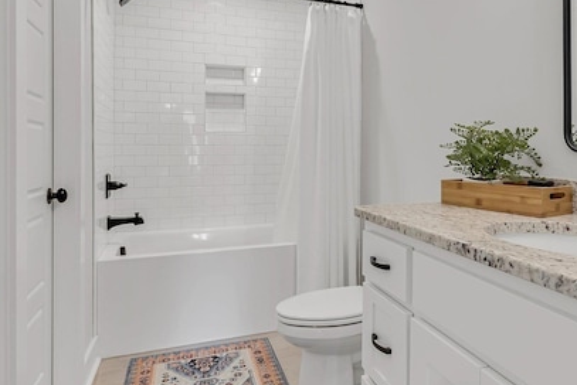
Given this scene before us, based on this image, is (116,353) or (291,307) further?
(116,353)

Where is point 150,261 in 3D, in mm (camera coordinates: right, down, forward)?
(-747, 377, 2578)

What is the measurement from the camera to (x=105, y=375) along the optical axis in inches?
92.2

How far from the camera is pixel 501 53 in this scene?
158 centimetres

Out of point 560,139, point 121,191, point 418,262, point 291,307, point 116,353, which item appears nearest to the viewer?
point 418,262

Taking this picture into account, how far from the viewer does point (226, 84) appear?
11.8 ft

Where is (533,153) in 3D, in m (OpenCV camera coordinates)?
(0.87, -0.14, 1.45)

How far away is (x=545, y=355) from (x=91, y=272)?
223cm

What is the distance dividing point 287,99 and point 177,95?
0.86 metres

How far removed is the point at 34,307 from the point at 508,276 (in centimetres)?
172

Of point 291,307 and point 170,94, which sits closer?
point 291,307

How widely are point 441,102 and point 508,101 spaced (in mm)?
441

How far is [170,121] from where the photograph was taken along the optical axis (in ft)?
11.5

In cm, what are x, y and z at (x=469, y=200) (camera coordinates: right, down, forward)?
(62, 3, 143)

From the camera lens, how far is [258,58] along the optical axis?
11.9 feet

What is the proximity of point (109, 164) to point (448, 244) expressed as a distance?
2769mm

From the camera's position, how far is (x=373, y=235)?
1.35m

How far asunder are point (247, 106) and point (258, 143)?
0.31 meters

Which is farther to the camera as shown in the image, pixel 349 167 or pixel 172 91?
pixel 172 91

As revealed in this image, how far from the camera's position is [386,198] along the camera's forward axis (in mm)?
2544

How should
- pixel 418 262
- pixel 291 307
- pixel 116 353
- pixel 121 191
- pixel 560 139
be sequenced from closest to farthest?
1. pixel 418 262
2. pixel 560 139
3. pixel 291 307
4. pixel 116 353
5. pixel 121 191

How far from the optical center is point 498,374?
786mm

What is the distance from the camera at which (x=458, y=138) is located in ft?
6.15
